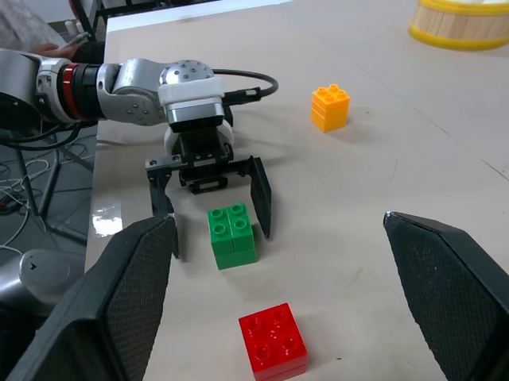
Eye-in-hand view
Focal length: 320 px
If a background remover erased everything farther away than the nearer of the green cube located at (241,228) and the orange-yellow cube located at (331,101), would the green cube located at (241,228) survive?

yes

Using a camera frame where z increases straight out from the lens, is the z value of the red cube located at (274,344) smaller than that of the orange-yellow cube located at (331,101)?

yes

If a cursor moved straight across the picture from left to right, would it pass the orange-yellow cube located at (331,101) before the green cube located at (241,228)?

no

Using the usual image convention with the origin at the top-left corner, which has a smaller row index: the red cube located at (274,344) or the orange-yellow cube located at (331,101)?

the orange-yellow cube

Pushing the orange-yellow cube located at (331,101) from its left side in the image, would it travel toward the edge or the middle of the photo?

the edge

